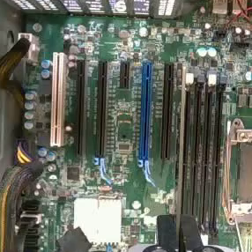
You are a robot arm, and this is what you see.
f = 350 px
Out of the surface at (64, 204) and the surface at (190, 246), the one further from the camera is the surface at (64, 204).
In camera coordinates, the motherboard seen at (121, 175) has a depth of 333 mm.
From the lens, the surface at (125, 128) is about 331 mm away.
